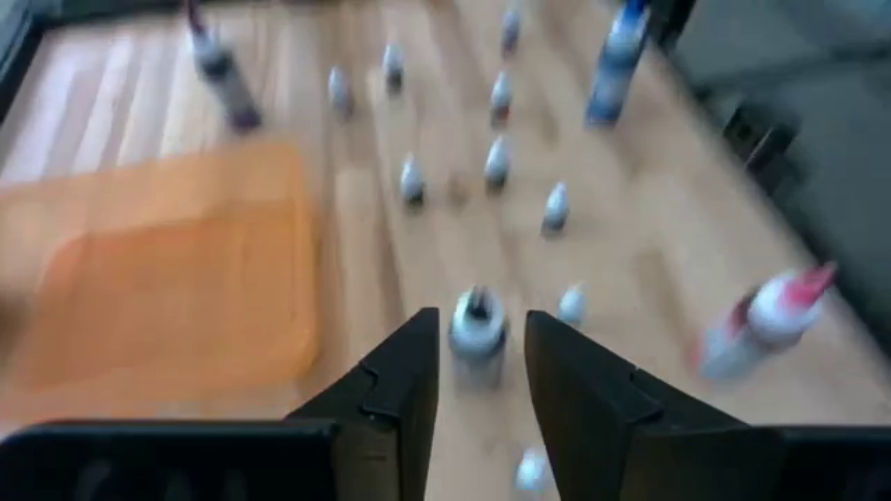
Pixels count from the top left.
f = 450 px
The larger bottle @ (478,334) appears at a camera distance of 24.3 cm.
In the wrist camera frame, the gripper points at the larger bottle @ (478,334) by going down.
